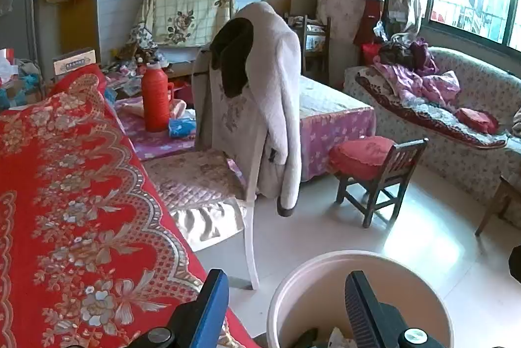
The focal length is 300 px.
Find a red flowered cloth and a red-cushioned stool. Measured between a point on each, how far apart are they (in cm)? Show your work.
Red flowered cloth: pixel (72, 247), depth ≈ 36.1 cm
Red-cushioned stool: pixel (376, 162), depth ≈ 140.8 cm
Offset across the image ≈ 79.4 cm
Depth offset = 140.8 − 36.1 = 104.7 cm
Distance = √(offset across the image² + depth offset²) = √(79.4² + 104.7²) = 131.4 cm
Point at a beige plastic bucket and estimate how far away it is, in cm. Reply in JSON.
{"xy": [310, 298], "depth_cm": 49.5}
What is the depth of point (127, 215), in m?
0.43
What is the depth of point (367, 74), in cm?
245.9
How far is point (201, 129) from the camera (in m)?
1.18
